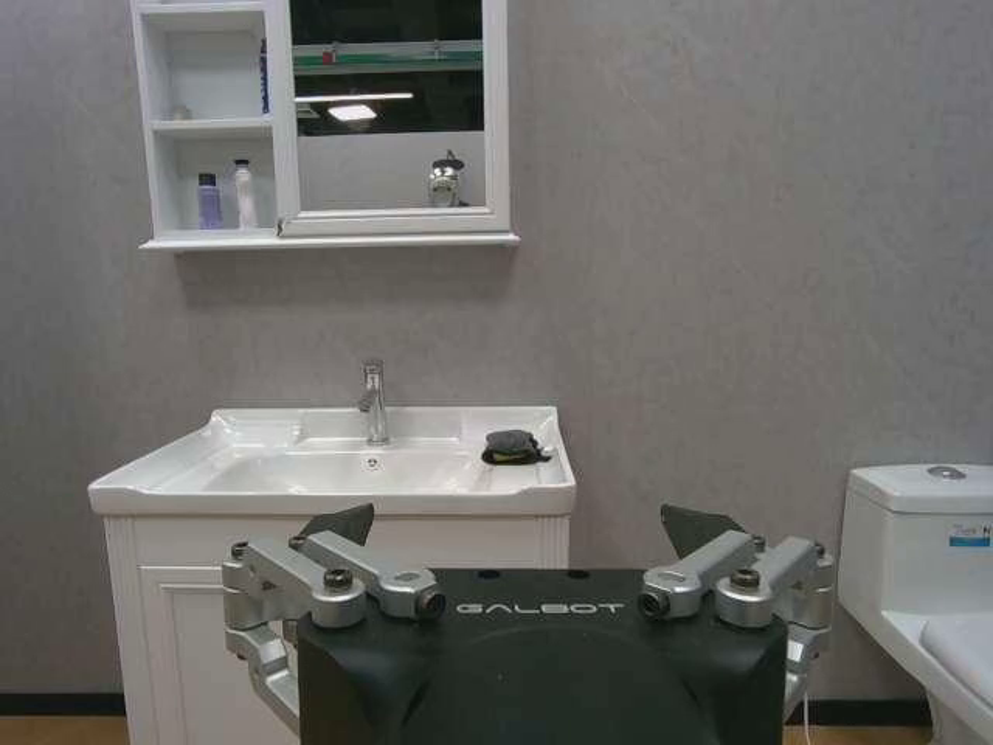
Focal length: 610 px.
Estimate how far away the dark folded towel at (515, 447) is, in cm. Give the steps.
Physical size ≈ 11.8 cm
Opposite edges: (484, 447), (543, 447)
Size in the image = 543 − 484 = 59 px
Depth = focal length × physical size ÷ size in the image = 610 × 11.8 ÷ 59 = 122.0 cm
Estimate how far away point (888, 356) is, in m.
1.33
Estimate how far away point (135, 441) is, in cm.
144.9
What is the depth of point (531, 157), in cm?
130.2
